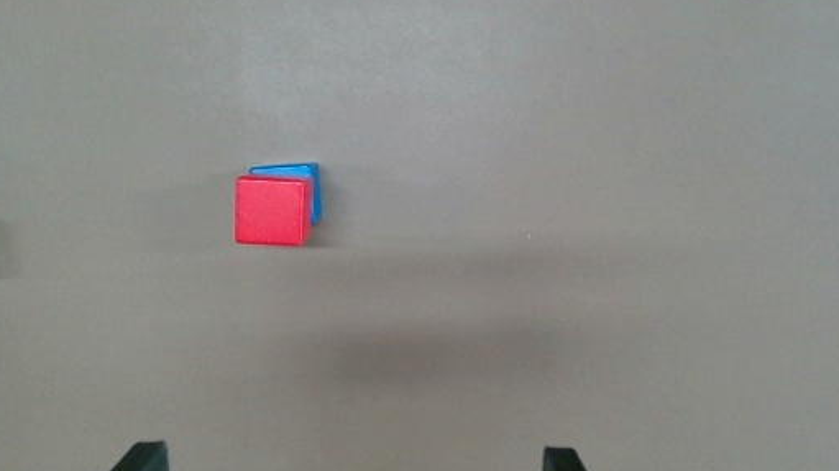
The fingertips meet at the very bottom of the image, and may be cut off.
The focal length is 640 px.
Relative to the fingertips, is the blue block at x=279, y=169 or the red block at x=273, y=205 nearer? The red block.
